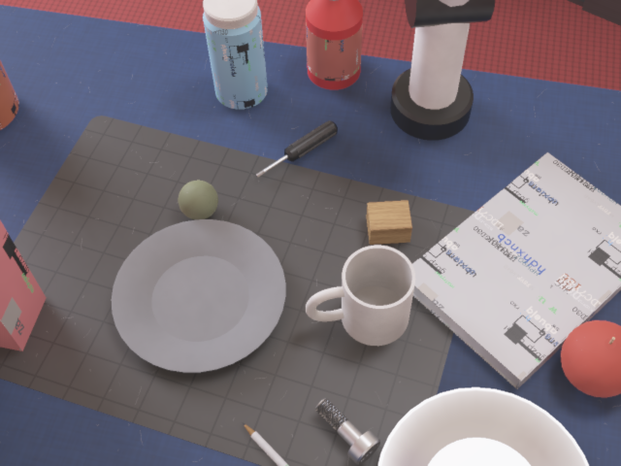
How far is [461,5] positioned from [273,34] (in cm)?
148.6

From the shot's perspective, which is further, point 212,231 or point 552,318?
point 212,231

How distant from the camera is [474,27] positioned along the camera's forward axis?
2.238 m

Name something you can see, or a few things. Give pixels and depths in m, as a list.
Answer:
- bolt (349, 432): 0.750 m
- book (525, 268): 0.842 m

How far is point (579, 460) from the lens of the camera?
73.3 cm

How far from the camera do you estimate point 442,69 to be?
35.02 inches

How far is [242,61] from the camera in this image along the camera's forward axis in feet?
3.030

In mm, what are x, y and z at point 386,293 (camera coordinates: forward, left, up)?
(848, -78, -62)

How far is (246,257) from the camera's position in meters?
0.868

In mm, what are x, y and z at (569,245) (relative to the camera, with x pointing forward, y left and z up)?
(856, -266, -12)

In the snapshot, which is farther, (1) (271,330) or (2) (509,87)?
(2) (509,87)

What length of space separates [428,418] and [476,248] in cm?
19.2

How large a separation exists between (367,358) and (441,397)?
86 mm

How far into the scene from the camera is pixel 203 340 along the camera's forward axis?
0.824 metres

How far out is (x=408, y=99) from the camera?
0.952 meters

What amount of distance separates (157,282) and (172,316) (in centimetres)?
4.3

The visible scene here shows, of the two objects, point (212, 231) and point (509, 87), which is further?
point (509, 87)

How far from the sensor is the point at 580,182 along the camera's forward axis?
2.951ft
